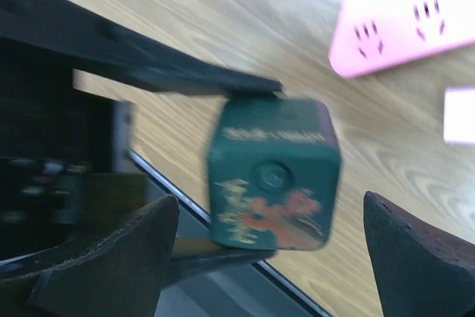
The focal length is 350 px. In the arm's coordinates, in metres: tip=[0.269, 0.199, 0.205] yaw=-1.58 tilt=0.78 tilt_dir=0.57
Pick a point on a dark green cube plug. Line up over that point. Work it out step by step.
Dark green cube plug: pixel (275, 158)
Spot straight below the gripper: (269, 202)
Error right in the picture: about 0.006 m
Error up in the picture: about 0.021 m
Picture right, in the arm's axes = (cos(yaw), sin(yaw)) = (cos(-1.58), sin(-1.58)) = (-0.009, -1.000)
Picture up, in the arm's axes = (-sin(yaw), cos(yaw)) = (1.000, -0.009)
Move = error right * picture right + error up * picture up = 0.006 * (-0.009, -1.000) + 0.021 * (1.000, -0.009) = (0.021, -0.006) m
Goal = tip + move = (0.269, 0.199) + (0.021, -0.006) = (0.290, 0.193) m
Distance to move = sqrt(0.021^2 + (-0.006)^2) = 0.022 m
Lined up before moving (within 0.02 m)? 0.022 >= 0.02, so no
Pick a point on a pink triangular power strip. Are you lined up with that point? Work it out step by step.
Pink triangular power strip: pixel (407, 12)
Spot straight below the gripper: (269, 202)
Error right in the picture: about 0.028 m
Error up in the picture: about 0.092 m
Picture right, in the arm's axes = (cos(yaw), sin(yaw)) = (cos(-1.58), sin(-1.58)) = (-0.009, -1.000)
Picture up, in the arm's axes = (-sin(yaw), cos(yaw)) = (1.000, -0.009)
Move = error right * picture right + error up * picture up = 0.028 * (-0.009, -1.000) + 0.092 * (1.000, -0.009) = (0.092, -0.029) m
Goal = tip + move = (0.269, 0.199) + (0.092, -0.029) = (0.361, 0.170) m
Distance to move = sqrt(0.092^2 + (-0.029)^2) = 0.096 m
Lined up (within 0.02 m)? 0.096 >= 0.02, so no
